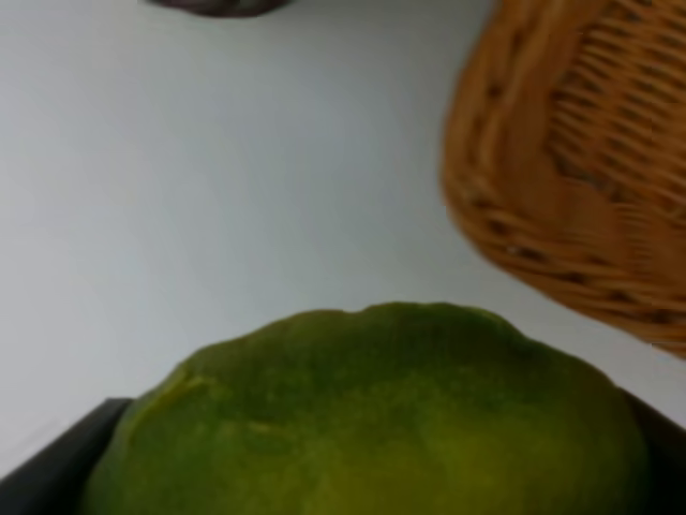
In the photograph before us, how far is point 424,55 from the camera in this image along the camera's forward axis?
0.693ft

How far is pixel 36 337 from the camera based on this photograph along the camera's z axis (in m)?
0.22

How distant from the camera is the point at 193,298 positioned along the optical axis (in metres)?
0.22

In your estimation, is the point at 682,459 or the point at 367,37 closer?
the point at 682,459

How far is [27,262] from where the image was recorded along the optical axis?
210mm

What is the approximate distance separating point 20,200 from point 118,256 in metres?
0.03

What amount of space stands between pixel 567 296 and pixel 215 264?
4.37 inches

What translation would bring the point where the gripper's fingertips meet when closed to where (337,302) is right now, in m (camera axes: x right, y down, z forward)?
(-0.006, -0.017, 0.097)

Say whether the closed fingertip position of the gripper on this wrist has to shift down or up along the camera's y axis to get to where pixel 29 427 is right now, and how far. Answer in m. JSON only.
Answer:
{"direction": "down", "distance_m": 0.027}

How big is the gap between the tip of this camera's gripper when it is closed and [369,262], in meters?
0.10

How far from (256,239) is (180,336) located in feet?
0.14

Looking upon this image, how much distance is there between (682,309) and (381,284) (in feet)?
0.30

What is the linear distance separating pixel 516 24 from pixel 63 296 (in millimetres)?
163

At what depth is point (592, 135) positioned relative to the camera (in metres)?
0.20

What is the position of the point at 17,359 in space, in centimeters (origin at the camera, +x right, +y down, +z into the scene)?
(-10.8, 3.3, 21.9)

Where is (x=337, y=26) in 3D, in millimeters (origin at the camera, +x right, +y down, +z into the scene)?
(-1, -76, 209)

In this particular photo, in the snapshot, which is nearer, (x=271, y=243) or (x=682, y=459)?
(x=682, y=459)

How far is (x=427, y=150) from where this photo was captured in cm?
21.4

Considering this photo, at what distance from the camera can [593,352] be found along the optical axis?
22.3cm

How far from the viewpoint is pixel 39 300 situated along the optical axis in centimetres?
21.4

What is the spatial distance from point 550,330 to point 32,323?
174mm

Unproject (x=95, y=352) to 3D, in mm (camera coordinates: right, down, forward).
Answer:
(-83, 31, 221)

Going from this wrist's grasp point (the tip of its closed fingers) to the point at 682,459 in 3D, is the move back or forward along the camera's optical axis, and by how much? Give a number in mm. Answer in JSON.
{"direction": "back", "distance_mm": 25}

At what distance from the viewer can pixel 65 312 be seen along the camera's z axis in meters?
0.22
